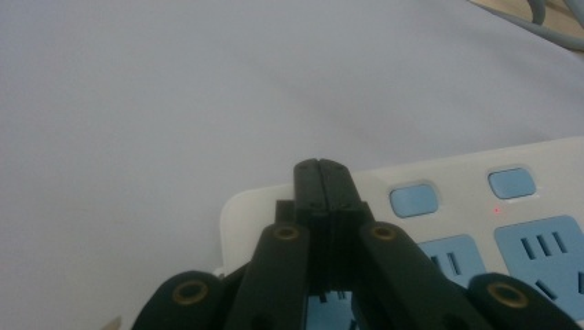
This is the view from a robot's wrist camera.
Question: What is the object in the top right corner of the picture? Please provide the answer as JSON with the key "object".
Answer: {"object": "grey cord"}

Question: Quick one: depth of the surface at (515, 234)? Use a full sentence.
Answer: The distance from the camera to the surface at (515, 234) is 111 millimeters.

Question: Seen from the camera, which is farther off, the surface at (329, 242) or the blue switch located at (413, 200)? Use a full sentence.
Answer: Of the surface at (329, 242) and the blue switch located at (413, 200), the one with the larger depth is the blue switch located at (413, 200).

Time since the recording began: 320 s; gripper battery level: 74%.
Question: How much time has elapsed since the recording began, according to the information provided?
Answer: The elapsed time since the recording began is 320 s.

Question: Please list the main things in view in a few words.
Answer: Black gripper, power strip, pale surface, grey cord

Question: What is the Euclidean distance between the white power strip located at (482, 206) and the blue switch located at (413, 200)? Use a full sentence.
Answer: The vector from the white power strip located at (482, 206) to the blue switch located at (413, 200) has a length of 27 millimeters.

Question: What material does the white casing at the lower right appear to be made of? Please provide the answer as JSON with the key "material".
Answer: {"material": "plastic"}

